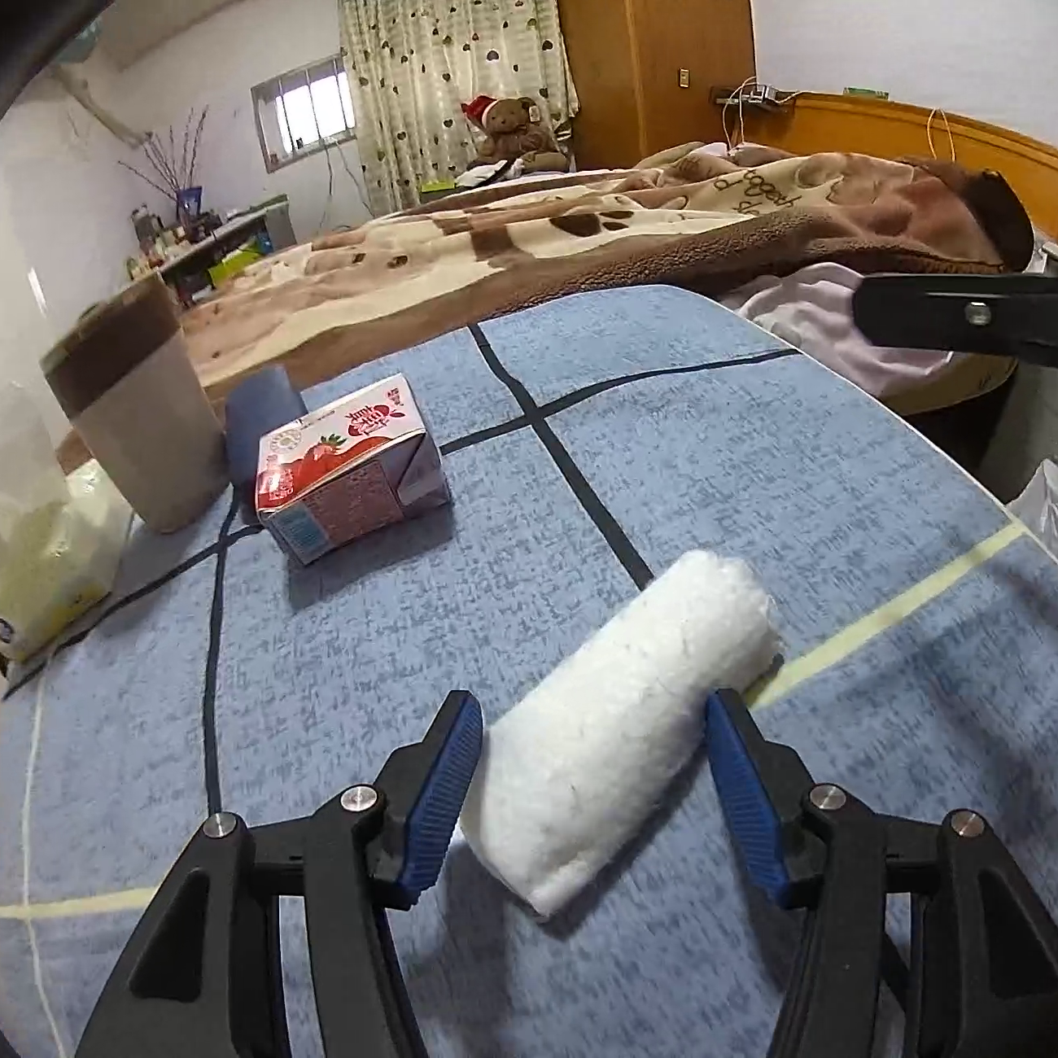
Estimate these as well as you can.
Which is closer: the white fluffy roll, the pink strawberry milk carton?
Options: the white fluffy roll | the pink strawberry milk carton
the white fluffy roll
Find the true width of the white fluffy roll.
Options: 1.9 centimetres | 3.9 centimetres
3.9 centimetres
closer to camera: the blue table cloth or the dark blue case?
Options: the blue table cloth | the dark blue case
the blue table cloth
